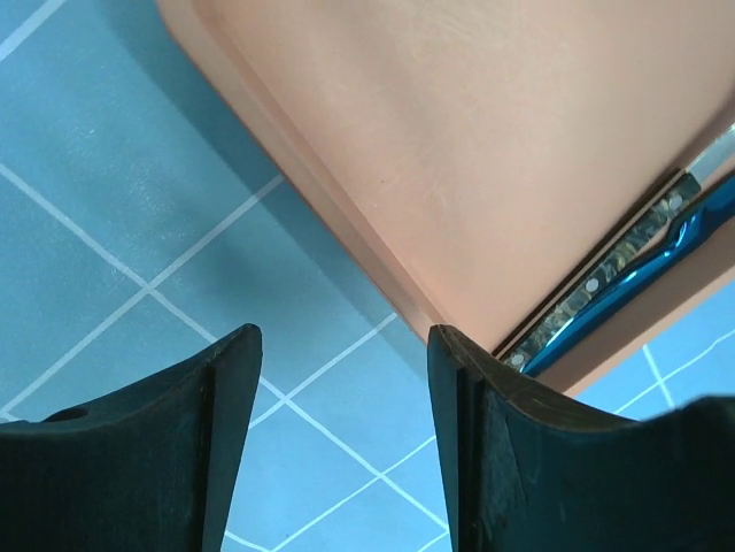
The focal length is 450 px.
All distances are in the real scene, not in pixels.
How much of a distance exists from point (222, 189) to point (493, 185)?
0.360 feet

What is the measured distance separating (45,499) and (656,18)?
232 millimetres

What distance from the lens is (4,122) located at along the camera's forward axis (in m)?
0.14

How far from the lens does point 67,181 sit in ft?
0.50

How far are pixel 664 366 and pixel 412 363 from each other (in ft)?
0.55

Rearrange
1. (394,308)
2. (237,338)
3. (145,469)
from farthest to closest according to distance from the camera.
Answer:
(394,308)
(237,338)
(145,469)

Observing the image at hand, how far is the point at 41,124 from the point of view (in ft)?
0.47

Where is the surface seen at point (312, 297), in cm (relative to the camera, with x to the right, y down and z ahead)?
(-2.4, 0.7, 19.4)

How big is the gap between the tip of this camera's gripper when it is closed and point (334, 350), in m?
0.06

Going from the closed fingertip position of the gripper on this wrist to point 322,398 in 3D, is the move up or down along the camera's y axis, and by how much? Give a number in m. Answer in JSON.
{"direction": "down", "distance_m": 0.041}

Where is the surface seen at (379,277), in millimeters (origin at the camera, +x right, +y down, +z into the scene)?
(5, -1, 183)

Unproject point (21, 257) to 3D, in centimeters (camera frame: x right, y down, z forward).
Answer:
(-12.4, -0.8, 15.9)

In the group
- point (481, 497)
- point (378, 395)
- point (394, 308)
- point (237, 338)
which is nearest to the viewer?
point (481, 497)

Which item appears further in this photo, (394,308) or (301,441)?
(301,441)

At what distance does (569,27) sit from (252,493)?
25.7 centimetres

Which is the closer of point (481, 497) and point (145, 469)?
point (145, 469)

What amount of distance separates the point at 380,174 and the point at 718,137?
149mm

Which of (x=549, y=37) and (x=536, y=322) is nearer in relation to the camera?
(x=549, y=37)

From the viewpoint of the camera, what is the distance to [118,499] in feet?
0.20

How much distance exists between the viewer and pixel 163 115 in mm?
150

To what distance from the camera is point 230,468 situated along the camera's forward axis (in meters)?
0.11

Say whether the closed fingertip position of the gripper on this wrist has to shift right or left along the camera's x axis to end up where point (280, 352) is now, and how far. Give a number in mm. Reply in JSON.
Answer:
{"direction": "left", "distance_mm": 31}

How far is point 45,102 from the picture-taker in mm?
141

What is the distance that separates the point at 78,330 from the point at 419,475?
19.3cm

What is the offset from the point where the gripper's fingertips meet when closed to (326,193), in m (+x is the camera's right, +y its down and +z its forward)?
(-0.007, -0.048, 0.013)

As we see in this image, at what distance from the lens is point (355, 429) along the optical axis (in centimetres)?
23.5

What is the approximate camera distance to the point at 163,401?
81mm
